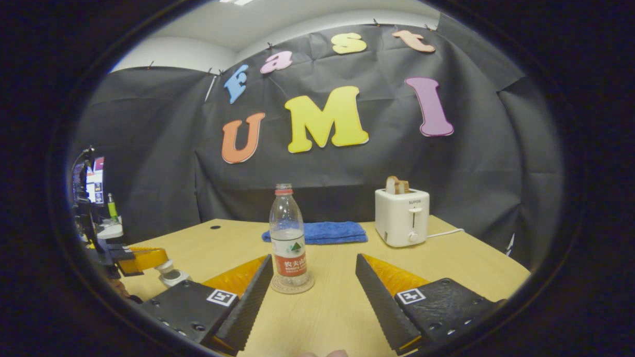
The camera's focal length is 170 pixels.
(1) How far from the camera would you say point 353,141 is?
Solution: 0.626 m
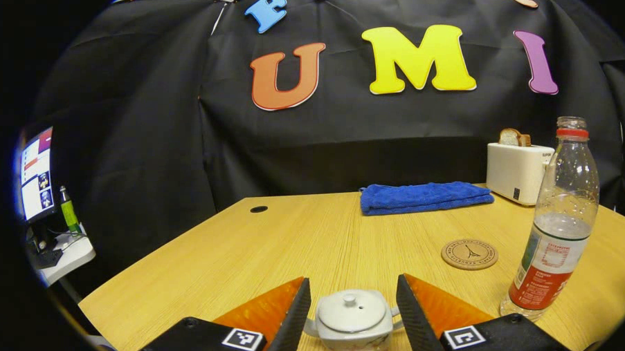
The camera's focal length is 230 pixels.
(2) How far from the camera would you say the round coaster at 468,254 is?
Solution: 0.238 m
